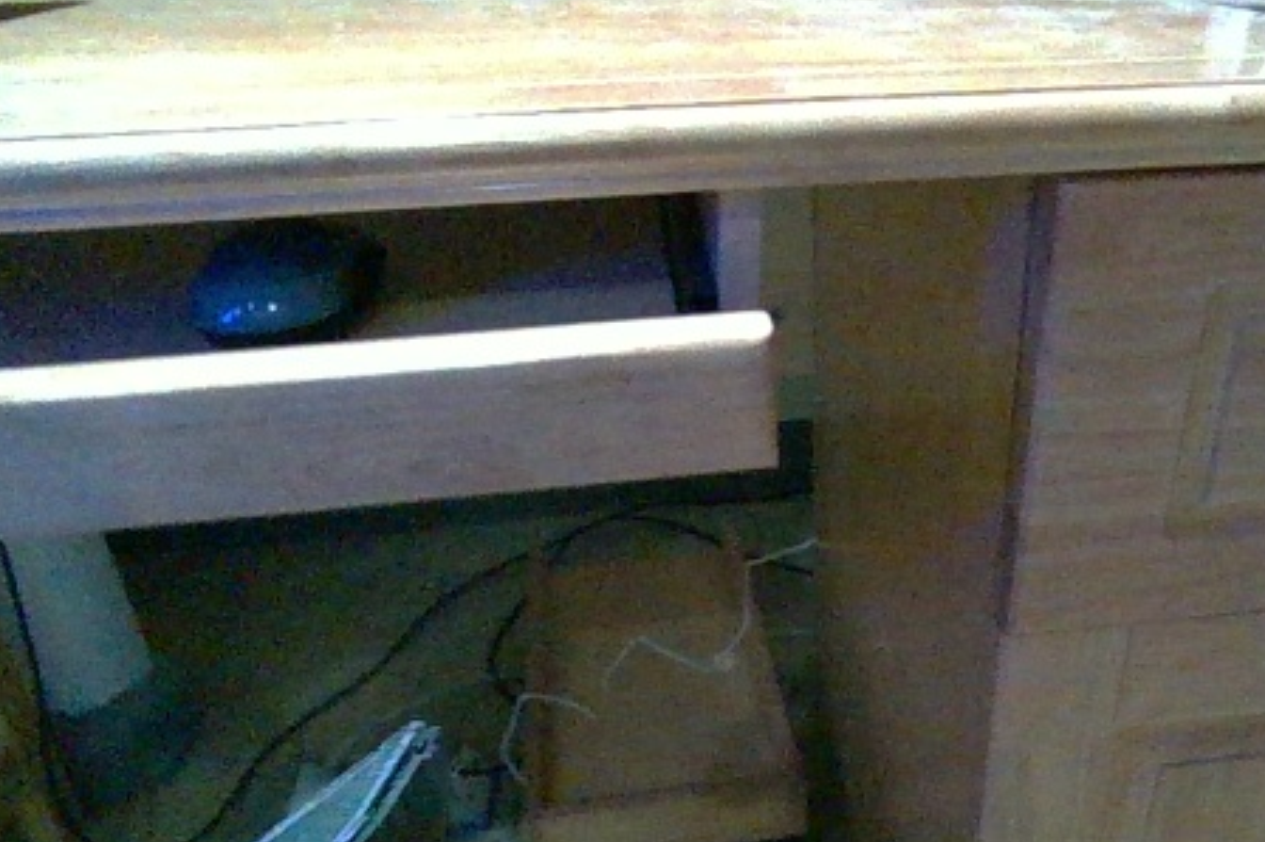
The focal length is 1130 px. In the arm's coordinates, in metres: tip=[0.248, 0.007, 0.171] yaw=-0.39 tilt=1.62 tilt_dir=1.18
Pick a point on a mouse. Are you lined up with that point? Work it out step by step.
Mouse: pixel (286, 278)
Going straight down, the gripper lands at: (893, 768)
Error right in the picture ≈ -0.169 m
Error up in the picture ≈ 0.258 m
Picture right, in the arm's axes = (cos(yaw), sin(yaw)) = (cos(-0.39), sin(-0.39)) = (0.925, -0.380)
Picture up, in the arm's axes = (-sin(yaw), cos(yaw)) = (0.380, 0.925)
Move = error right × picture right + error up × picture up = -0.169 × (0.925, -0.380) + 0.258 × (0.380, 0.925) = (-0.058, 0.303) m
New position = tip + move = (0.248, 0.007) + (-0.058, 0.303) = (0.190, 0.310) m
Distance to move = √((-0.058)² + 0.303²) = 0.309 m
Lined up (within 0.02 m)? 0.309 ≥ 0.02, so no
